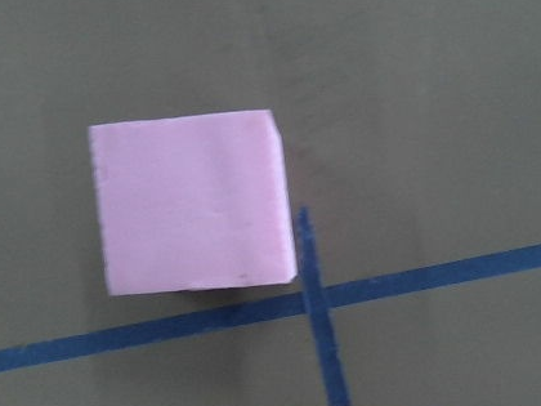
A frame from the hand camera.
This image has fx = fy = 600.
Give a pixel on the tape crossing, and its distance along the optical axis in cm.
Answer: (x=316, y=298), 25.9 cm
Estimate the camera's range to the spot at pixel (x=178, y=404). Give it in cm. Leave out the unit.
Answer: 26.0
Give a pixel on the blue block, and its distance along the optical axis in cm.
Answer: Not in the image
